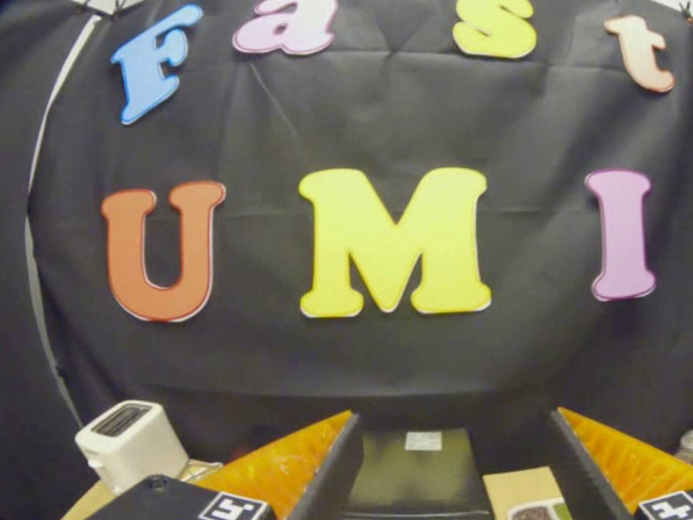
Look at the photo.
Relative to the camera, the point at (373, 282) sits at a depth of 0.699 m.
Looking through the camera, the toaster oven at pixel (413, 510) is about 0.316 m away.
The segment joining the toaster oven at pixel (413, 510) and the point at (622, 441) has a length of 0.334 m.
Seen from the camera, the point at (305, 381) lies at a depth of 0.700 m.
The scene depth at the point at (622, 441) is 0.085 m.
The z-distance from the camera to the point at (178, 421) is 0.721 m.
